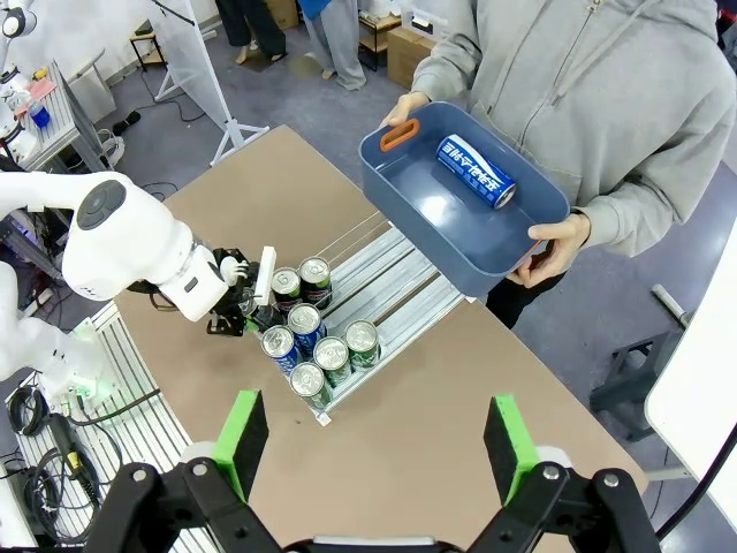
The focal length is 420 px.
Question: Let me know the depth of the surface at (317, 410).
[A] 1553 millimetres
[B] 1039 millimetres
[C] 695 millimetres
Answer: C

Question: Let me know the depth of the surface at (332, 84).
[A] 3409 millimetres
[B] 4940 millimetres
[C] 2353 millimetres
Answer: C

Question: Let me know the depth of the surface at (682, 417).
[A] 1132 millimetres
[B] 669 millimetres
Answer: B

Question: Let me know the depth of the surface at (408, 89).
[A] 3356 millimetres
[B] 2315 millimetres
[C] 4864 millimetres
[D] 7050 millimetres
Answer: B

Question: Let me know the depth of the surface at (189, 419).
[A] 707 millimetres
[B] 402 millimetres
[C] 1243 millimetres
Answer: A

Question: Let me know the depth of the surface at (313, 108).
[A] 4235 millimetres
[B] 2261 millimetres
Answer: B

